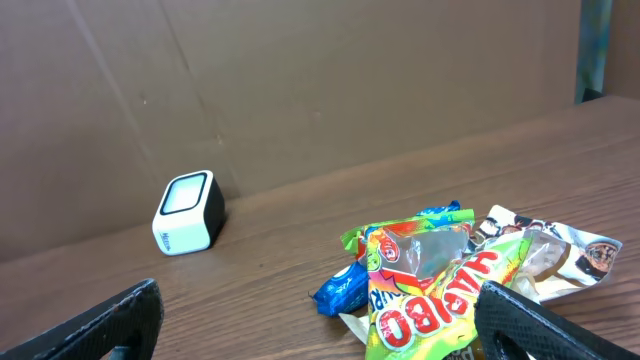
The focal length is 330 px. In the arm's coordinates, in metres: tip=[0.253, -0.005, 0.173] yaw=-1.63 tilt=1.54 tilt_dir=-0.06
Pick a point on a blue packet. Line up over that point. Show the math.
Blue packet: at (345, 290)
Spot straight below the gripper: below the picture
Error right in the picture ~ -0.016 m
Error up in the picture ~ 0.155 m
Picture right, in the arm's axes = (cos(yaw), sin(yaw)) = (cos(-1.63), sin(-1.63)) = (-0.059, -0.998)
Picture up, in the arm's axes = (-sin(yaw), cos(yaw)) = (0.998, -0.059)
Move = error right * picture right + error up * picture up = -0.016 * (-0.059, -0.998) + 0.155 * (0.998, -0.059) = (0.156, 0.007) m
Target = tip + move = (0.253, -0.005) + (0.156, 0.007) = (0.409, 0.002) m
Length of the move = sqrt(0.156**2 + 0.007**2) = 0.156 m
Lined up before the move (within 0.02 m)? 0.156 >= 0.02, so no
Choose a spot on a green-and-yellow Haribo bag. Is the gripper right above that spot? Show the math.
Green-and-yellow Haribo bag: at (440, 290)
Spot straight below the gripper: below the picture
Error right in the picture ~ 0.058 m
Error up in the picture ~ 0.105 m
Picture right, in the arm's axes = (cos(yaw), sin(yaw)) = (cos(-1.63), sin(-1.63)) = (-0.059, -0.998)
Picture up, in the arm's axes = (-sin(yaw), cos(yaw)) = (0.998, -0.059)
Move = error right * picture right + error up * picture up = 0.058 * (-0.059, -0.998) + 0.105 * (0.998, -0.059) = (0.101, -0.064) m
Target = tip + move = (0.253, -0.005) + (0.101, -0.064) = (0.354, -0.069) m
Length of the move = sqrt(0.101**2 + (-0.064)**2) = 0.120 m
Lined up (within 0.02 m)? 0.120 >= 0.02, so no
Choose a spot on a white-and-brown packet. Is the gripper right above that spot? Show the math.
White-and-brown packet: at (570, 250)
Spot straight below the gripper: below the picture
Error right in the picture ~ 0.167 m
Error up in the picture ~ 0.133 m
Picture right, in the arm's axes = (cos(yaw), sin(yaw)) = (cos(-1.63), sin(-1.63)) = (-0.059, -0.998)
Picture up, in the arm's axes = (-sin(yaw), cos(yaw)) = (0.998, -0.059)
Move = error right * picture right + error up * picture up = 0.167 * (-0.059, -0.998) + 0.133 * (0.998, -0.059) = (0.123, -0.175) m
Target = tip + move = (0.253, -0.005) + (0.123, -0.175) = (0.376, -0.180) m
Length of the move = sqrt(0.123**2 + (-0.175)**2) = 0.214 m
Lined up (within 0.02 m)? 0.214 >= 0.02, so no
